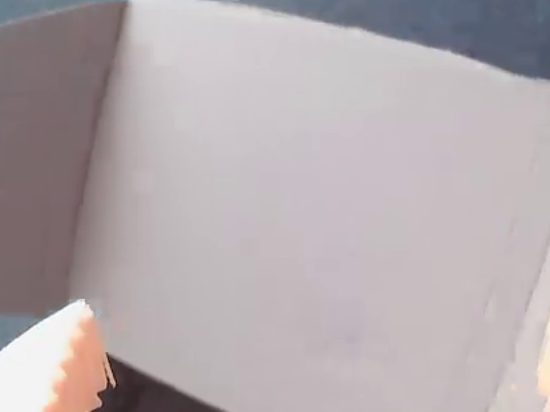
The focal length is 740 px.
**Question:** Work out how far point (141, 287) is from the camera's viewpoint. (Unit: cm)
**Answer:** 25.8 cm

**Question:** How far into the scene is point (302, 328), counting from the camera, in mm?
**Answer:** 232 mm

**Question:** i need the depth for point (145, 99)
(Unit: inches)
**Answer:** 10.4 in

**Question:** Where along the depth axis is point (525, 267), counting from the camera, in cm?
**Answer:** 20.6 cm

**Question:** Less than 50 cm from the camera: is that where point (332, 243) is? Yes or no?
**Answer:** yes

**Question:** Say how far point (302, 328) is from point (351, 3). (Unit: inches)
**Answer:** 9.2 in

